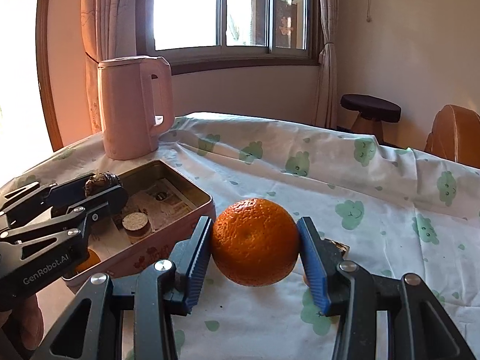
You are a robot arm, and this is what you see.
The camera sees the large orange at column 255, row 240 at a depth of 9.5 centimetres.
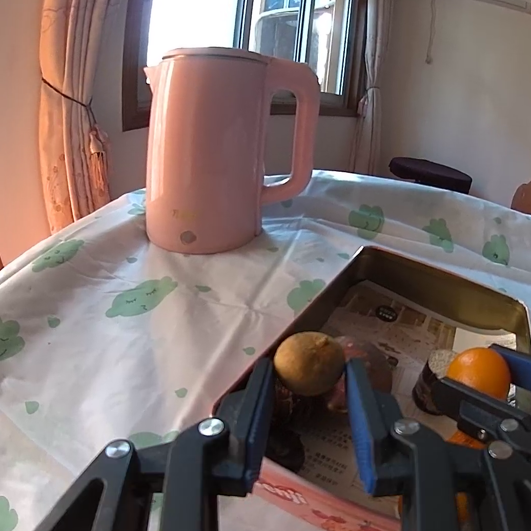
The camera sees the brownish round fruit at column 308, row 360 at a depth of 10.8 centimetres.
